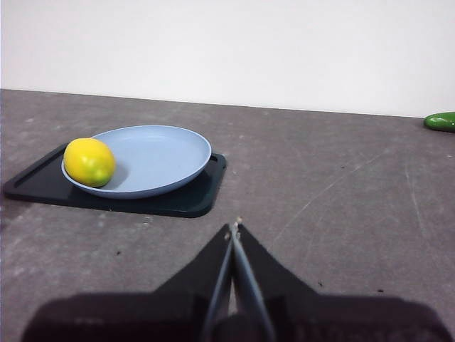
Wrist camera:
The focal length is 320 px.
In reality, the lemon is 2.5 inches wide.
Straight-line distance, the lemon at [89, 162] to the black tray at [193, 199]: 5.2 inches.
Comparing how far the lemon and the plate are from the camera, the farther is the plate.
